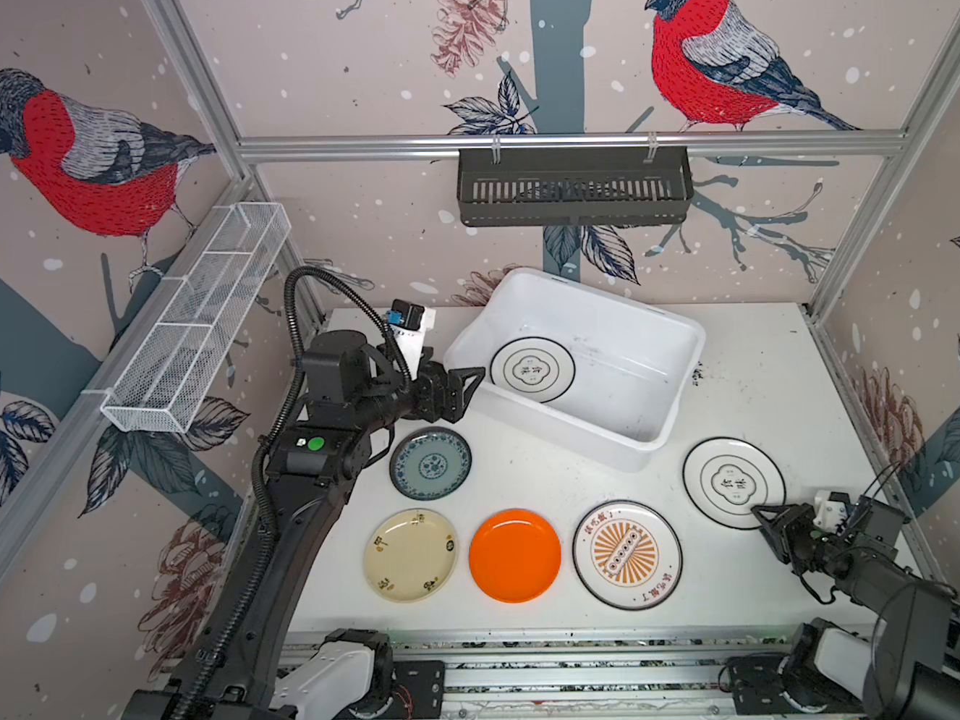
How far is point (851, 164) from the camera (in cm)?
99.7
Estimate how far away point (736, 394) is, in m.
1.093
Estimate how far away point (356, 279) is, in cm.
121.2
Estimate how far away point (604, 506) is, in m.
0.911
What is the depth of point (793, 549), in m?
0.801
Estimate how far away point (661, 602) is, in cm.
81.0
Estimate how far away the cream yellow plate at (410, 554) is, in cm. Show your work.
Actual size ~ 15.2 cm
Edge pixels: (410, 506), (410, 602)
Size in the image = 602 - 506 = 96 px
Focal length ~ 530 px
Depth = focal length * actual size / size in the image = 530 * 15.2 / 96 = 83.9 cm
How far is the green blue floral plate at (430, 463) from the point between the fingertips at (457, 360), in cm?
32.6
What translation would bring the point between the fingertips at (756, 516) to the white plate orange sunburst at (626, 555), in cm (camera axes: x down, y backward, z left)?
5.4, 3.4, 22.8
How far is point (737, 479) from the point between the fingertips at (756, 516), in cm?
7.4
